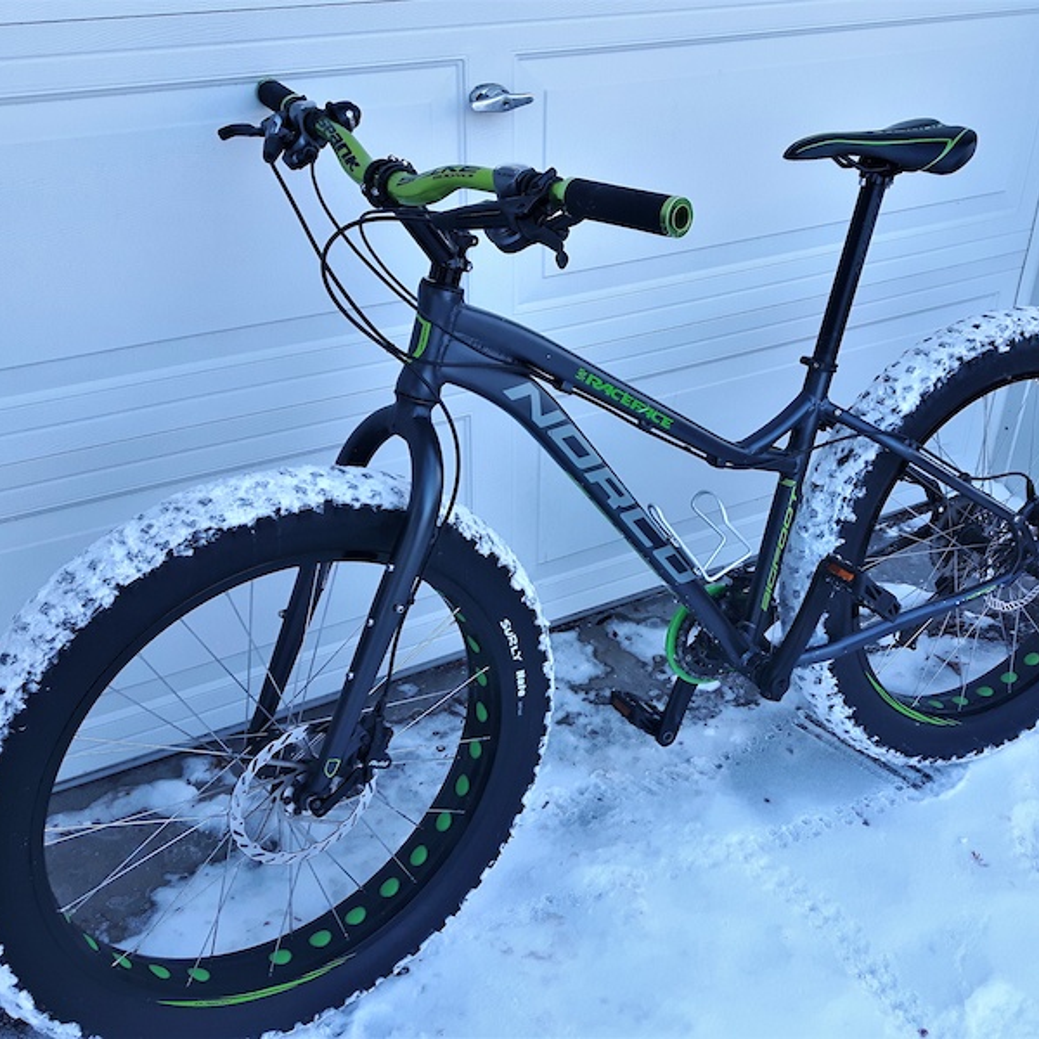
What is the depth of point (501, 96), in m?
1.69
